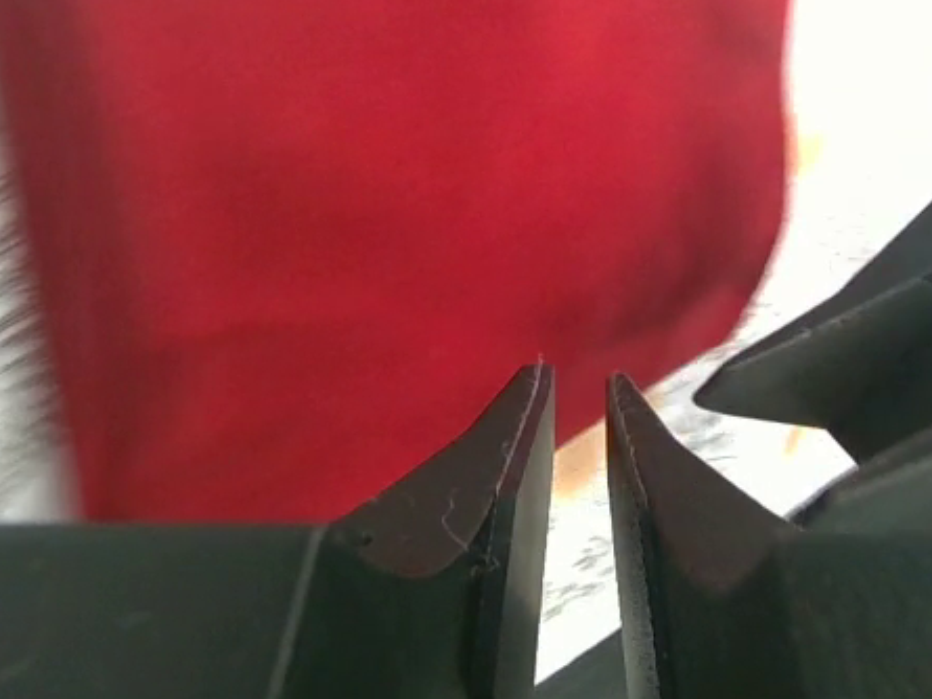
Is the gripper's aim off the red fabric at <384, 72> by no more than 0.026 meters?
no
